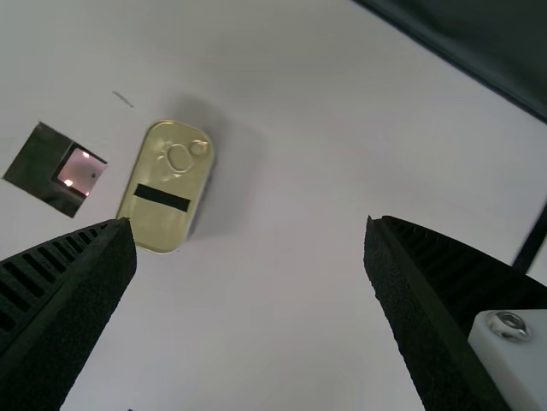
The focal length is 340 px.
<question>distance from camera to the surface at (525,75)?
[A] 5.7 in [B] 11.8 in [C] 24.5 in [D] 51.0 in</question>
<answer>[B]</answer>
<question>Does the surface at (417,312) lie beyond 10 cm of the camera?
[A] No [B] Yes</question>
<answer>[A]</answer>
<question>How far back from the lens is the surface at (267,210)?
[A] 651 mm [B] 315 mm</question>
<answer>[B]</answer>
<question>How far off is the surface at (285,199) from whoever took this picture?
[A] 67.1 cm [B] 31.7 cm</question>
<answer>[B]</answer>
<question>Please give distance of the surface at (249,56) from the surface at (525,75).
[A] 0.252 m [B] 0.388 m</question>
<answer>[A]</answer>
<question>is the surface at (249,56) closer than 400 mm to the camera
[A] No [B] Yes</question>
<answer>[B]</answer>
